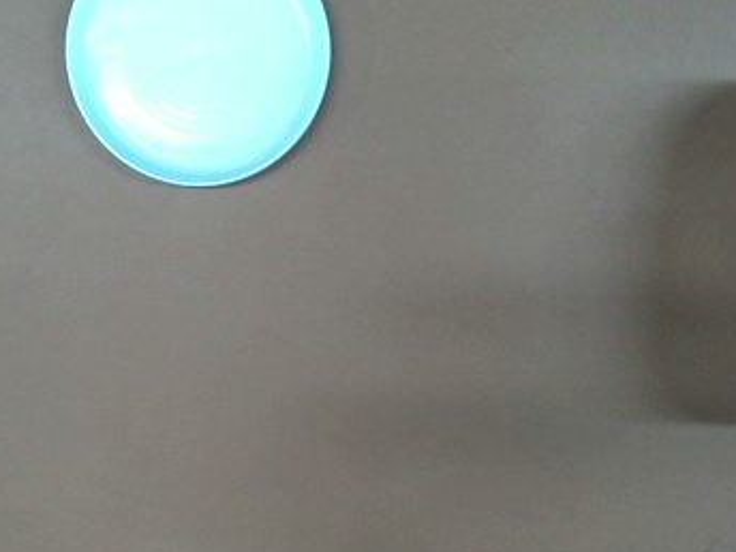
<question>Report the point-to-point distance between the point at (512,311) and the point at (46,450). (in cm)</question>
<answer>The vector from the point at (512,311) to the point at (46,450) has a length of 37.2 centimetres.</answer>
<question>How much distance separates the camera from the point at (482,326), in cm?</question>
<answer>The estimated depth of the point at (482,326) from the camera is 63.9 centimetres.</answer>
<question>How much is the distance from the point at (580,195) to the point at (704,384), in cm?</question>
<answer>The estimated distance from the point at (704,384) to the point at (580,195) is 17.6 centimetres.</answer>
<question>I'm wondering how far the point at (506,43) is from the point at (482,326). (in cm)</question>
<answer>Taking depth into account, the point at (482,326) and the point at (506,43) are 20.6 centimetres apart.</answer>
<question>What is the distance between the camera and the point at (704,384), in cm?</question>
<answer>The distance between the lens and the point at (704,384) is 66.4 centimetres.</answer>
